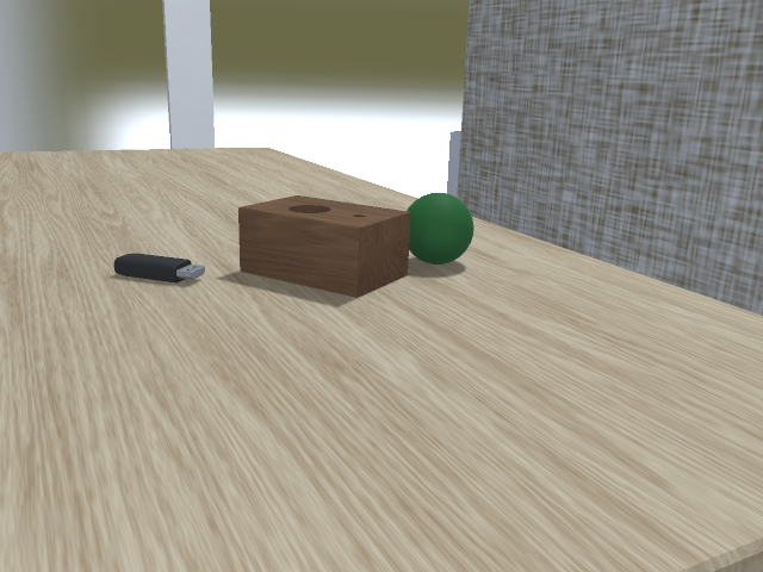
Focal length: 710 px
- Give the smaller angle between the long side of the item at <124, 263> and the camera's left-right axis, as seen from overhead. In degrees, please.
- around 18°
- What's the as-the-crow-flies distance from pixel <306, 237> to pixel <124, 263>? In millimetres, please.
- around 100 millimeters
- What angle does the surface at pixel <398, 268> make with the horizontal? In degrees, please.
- around 90°
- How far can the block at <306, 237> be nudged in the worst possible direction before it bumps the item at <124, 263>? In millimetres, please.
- around 23 millimeters
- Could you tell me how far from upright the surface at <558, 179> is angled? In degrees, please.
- around 0°
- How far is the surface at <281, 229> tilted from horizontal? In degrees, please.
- around 90°
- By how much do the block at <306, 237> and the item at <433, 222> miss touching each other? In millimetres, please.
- around 12 millimeters
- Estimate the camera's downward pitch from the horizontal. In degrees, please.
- around 17°
